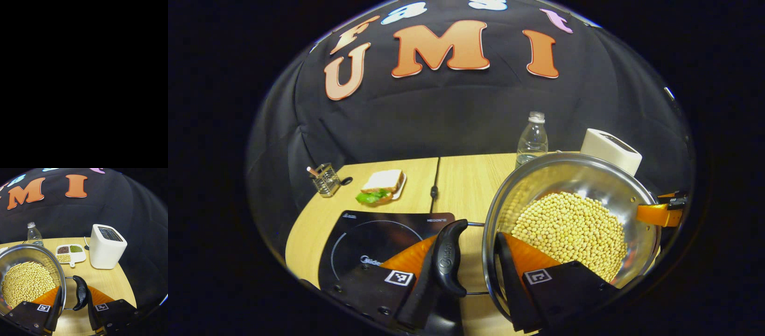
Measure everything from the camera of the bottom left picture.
| real distance the toaster located at x=107, y=247 to the divided dish located at x=70, y=253 (inches) | 8 |
| real distance the surface at x=111, y=242 to the surface at x=109, y=218 (inches) | 17 |
| real distance the surface at x=40, y=259 to the surface at x=102, y=302 (inches) | 7 |
| real distance the surface at x=90, y=253 to the surface at x=42, y=279 (inches) | 10 |
| the divided dish located at x=70, y=253 depth value (inches) | 15 |
| nearer item, the toaster located at x=107, y=247 vs the surface at x=40, y=259 | surface at x=40, y=259 |
| measured depth of the surface at x=42, y=279 (inches) | 6 |
| measured depth of the surface at x=109, y=218 (inches) | 22 |
